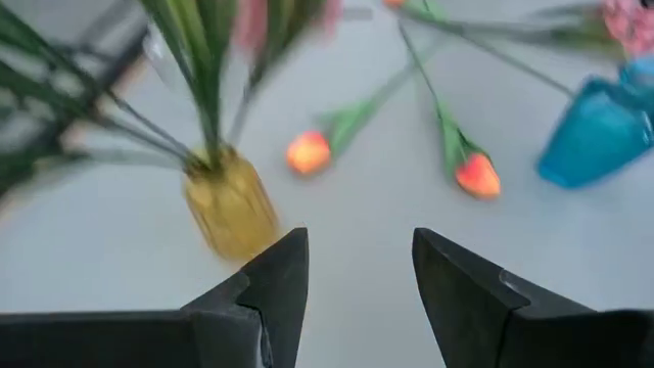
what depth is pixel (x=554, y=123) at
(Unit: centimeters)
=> 40.5 centimeters
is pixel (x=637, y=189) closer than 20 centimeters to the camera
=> no
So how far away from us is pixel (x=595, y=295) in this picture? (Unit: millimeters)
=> 292 millimeters
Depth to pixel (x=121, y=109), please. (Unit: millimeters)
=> 398 millimeters
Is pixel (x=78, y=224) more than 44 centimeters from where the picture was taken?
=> no
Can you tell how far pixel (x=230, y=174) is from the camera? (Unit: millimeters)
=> 238 millimeters
